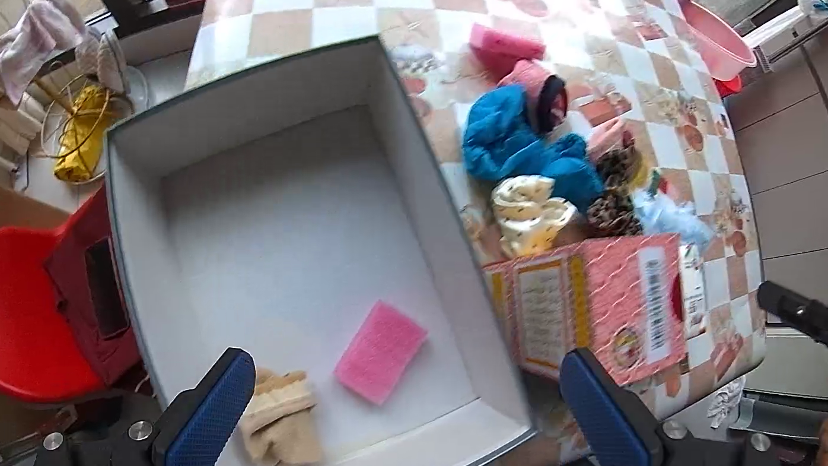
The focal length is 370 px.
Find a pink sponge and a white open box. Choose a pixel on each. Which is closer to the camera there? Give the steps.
Pink sponge: pixel (381, 360), depth ≈ 26.2 cm
White open box: pixel (137, 176), depth ≈ 21.5 cm
Comparison: 21.5 < 26.2
Closer: white open box
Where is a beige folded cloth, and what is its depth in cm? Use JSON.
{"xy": [283, 416], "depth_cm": 22.0}
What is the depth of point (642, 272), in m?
0.16
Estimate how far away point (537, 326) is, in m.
0.21
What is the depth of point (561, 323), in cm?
18.5
